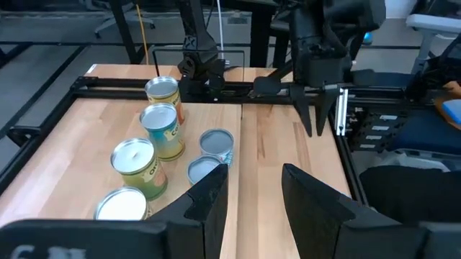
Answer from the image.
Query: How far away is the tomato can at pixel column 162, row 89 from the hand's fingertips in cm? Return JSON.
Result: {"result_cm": 41.1}
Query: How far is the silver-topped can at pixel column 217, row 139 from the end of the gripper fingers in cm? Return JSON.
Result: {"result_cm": 33.8}
